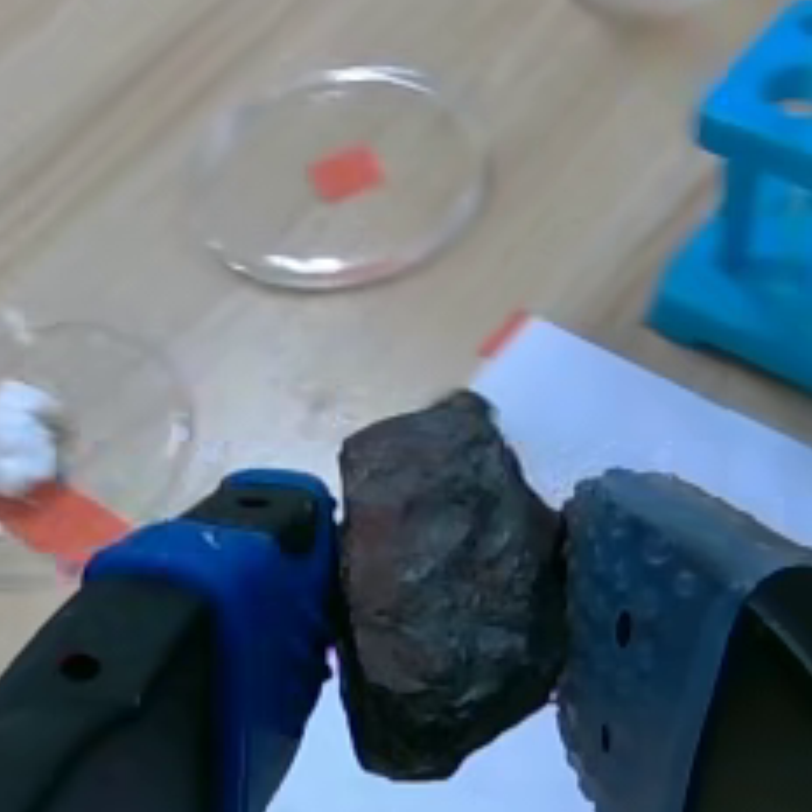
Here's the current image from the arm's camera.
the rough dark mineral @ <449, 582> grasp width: 2.3 cm
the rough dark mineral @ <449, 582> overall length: 4.0 cm
